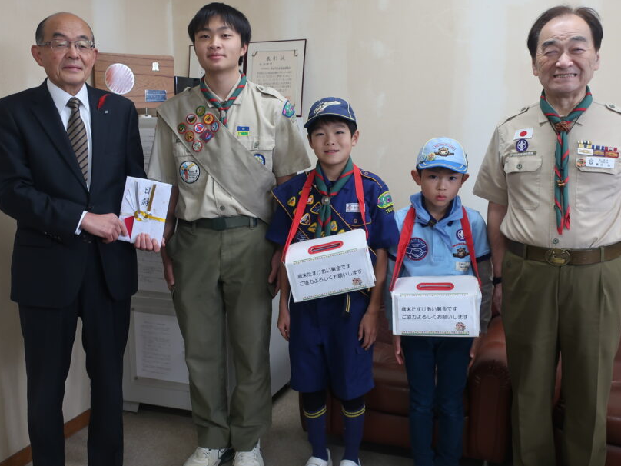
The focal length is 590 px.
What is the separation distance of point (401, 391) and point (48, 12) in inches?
82.4

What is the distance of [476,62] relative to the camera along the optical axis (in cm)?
280

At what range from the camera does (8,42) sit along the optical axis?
2234mm

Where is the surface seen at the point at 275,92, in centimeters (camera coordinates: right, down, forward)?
(-13, -51, 214)

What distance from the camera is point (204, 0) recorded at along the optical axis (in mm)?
3234

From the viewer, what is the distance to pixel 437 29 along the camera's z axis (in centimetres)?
284

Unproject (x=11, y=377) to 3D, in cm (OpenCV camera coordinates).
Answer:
(-116, 56, 230)

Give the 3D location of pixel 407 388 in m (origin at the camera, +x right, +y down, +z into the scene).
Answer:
(0.37, 0.59, 2.23)

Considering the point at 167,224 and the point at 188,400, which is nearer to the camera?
the point at 167,224

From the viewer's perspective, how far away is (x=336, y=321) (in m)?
2.00

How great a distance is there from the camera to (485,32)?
2.77 m

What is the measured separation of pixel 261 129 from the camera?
2.07 metres

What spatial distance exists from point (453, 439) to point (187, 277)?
110cm

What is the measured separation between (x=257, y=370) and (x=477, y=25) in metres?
1.88

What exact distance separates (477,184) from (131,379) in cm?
182

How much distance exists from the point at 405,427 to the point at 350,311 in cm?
61

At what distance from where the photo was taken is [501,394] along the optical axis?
2116 mm

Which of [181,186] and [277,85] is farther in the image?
[277,85]

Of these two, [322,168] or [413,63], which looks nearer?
[322,168]

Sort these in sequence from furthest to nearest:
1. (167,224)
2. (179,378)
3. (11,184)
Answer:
(179,378) > (167,224) > (11,184)

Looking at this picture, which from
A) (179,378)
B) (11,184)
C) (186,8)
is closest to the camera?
(11,184)

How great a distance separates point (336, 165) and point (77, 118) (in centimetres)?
86

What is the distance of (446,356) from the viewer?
6.54 feet
